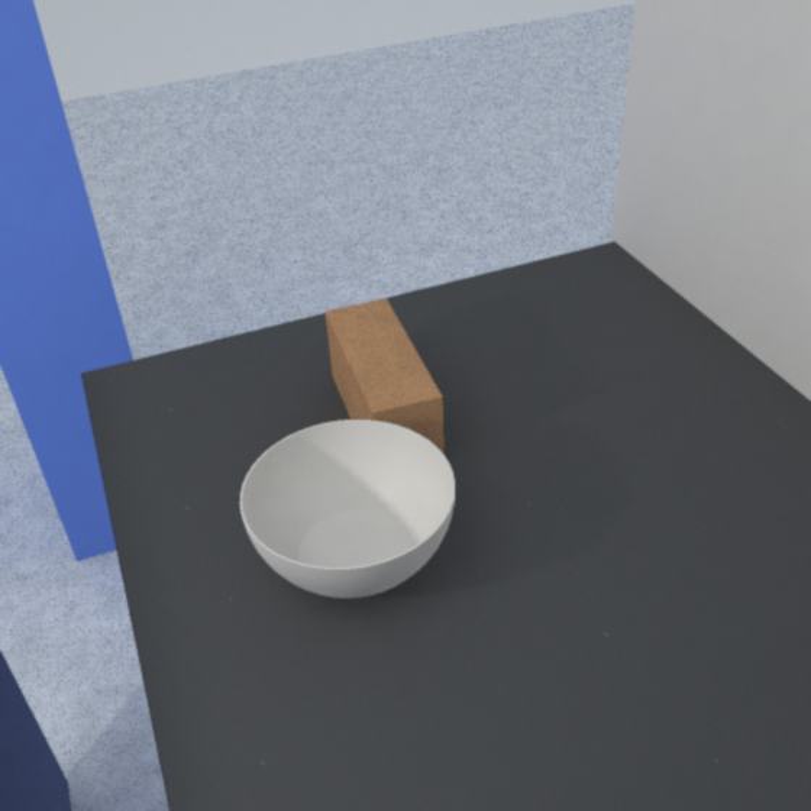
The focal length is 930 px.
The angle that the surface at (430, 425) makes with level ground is 90 deg.
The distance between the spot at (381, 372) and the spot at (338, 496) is 156 mm.
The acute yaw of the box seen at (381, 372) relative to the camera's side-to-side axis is 73 deg.
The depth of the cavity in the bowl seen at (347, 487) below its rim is 95 mm.
